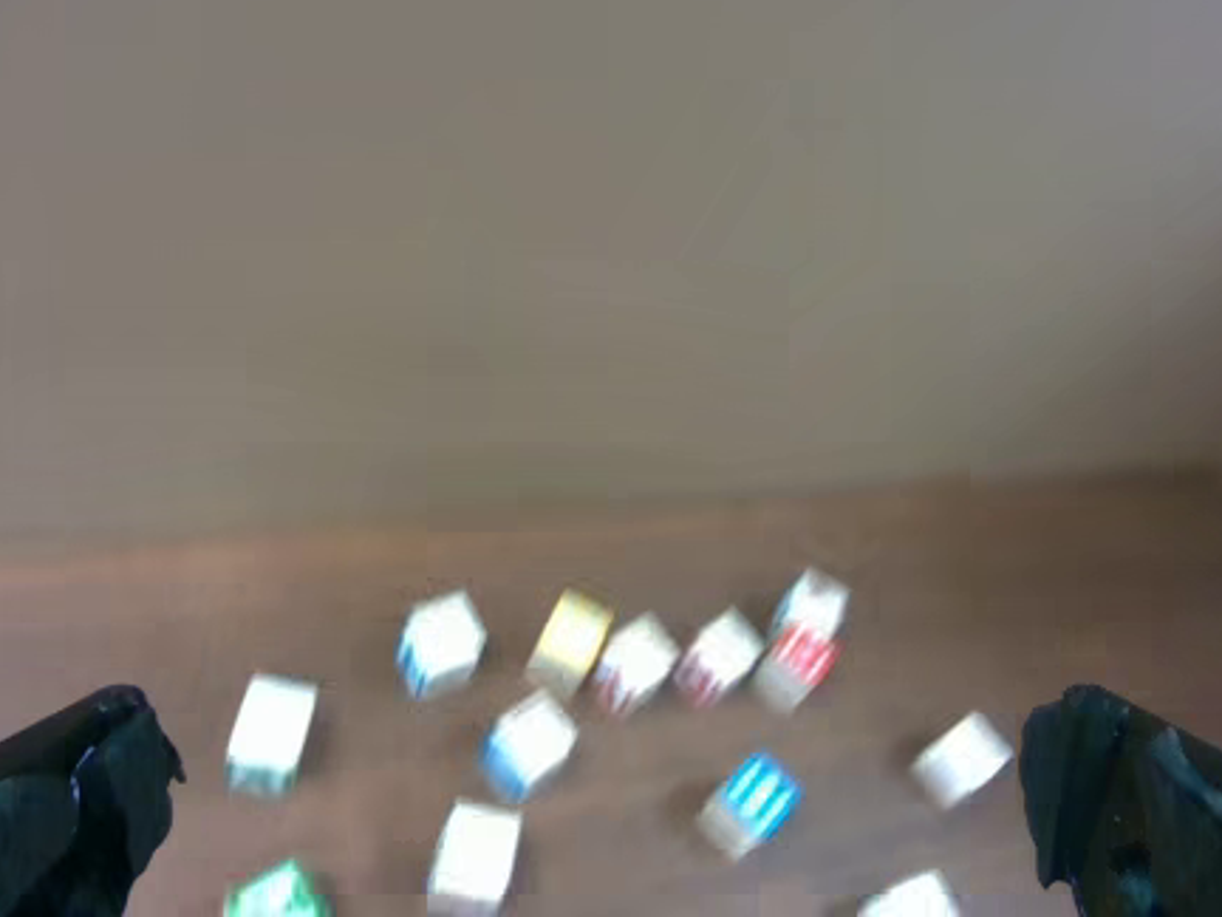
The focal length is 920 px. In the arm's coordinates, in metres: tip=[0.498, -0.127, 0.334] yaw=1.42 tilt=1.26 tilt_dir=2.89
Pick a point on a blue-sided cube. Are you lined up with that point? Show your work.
Blue-sided cube: at (742, 816)
Where the gripper would land if it went straight down: below the image
Gap right in the image ~ 0.173 m
Gap up in the image ~ 0.132 m
Image right, in the arm's axes = (cos(yaw), sin(yaw)) = (cos(1.42), sin(1.42)) = (0.150, 0.989)
Image up, in the arm's axes = (-sin(yaw), cos(yaw)) = (-0.989, 0.150)
Move = gap right * image right + gap up * image up = 0.173 * (0.150, 0.989) + 0.132 * (-0.989, 0.150) = (-0.105, 0.191) m
New position = tip + move = (0.498, -0.127) + (-0.105, 0.191) = (0.393, 0.064) m
Distance to move = sqrt((-0.105)**2 + 0.191**2) = 0.218 m
Lined up (within 0.02 m)? 0.218 >= 0.02, so no
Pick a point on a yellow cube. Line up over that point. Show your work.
Yellow cube: at (581, 621)
Where the gripper would land if it went straight down: below the image
Gap right in the image ~ 0.087 m
Gap up in the image ~ 0.217 m
Image right, in the arm's axes = (cos(yaw), sin(yaw)) = (cos(1.42), sin(1.42)) = (0.150, 0.989)
Image up, in the arm's axes = (-sin(yaw), cos(yaw)) = (-0.989, 0.150)
Move = gap right * image right + gap up * image up = 0.087 * (0.150, 0.989) + 0.217 * (-0.989, 0.150) = (-0.202, 0.119) m
New position = tip + move = (0.498, -0.127) + (-0.202, 0.119) = (0.296, -0.008) m
Distance to move = sqrt((-0.202)**2 + 0.119**2) = 0.234 m
Lined up before the move (within 0.02 m)? 0.234 >= 0.02, so no
